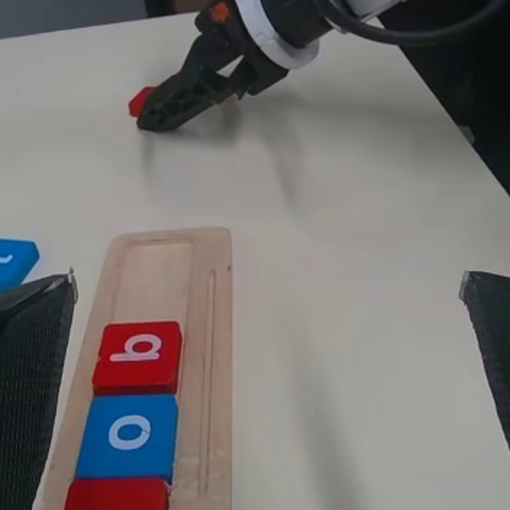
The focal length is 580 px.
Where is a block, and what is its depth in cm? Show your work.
Location: (129, 433)
Edges: (85, 434), (174, 438)
Span in the image = sqrt((174 - 85)^2 + (438 - 434)^2) = 89 px
True span: about 3.3 cm
Distance from the camera = focal length * true span / span in the image = 580 * 3.3 / 89 = 21.5 cm
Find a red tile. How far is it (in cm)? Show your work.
Location: (139, 354)
Edges: (99, 358), (180, 358)
Span in the image = 180 - 99 = 81 px
True span: about 3.4 cm
Distance from the camera = focal length * true span / span in the image = 580 * 3.4 / 81 = 24.3 cm
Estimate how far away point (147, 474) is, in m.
0.19
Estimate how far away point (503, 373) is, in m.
0.09
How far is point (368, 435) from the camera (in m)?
0.21
